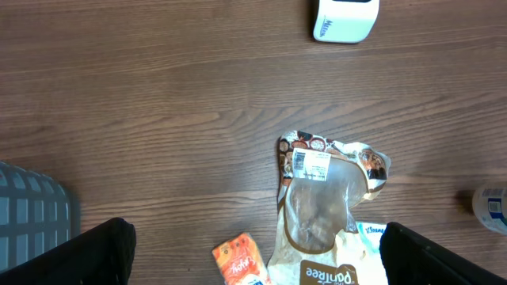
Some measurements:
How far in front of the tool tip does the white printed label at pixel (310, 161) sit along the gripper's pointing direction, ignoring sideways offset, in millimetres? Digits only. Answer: 212
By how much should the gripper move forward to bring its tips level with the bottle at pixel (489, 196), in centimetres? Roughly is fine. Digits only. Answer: 19
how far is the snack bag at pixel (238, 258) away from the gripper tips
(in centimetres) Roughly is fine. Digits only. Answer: 25
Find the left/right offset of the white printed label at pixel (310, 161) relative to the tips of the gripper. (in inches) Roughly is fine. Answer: right by 3
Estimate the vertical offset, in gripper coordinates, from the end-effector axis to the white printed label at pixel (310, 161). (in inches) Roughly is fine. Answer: down by 4
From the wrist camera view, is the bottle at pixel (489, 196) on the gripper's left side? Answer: no
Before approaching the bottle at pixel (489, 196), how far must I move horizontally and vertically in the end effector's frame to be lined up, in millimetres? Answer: right by 304; down by 134
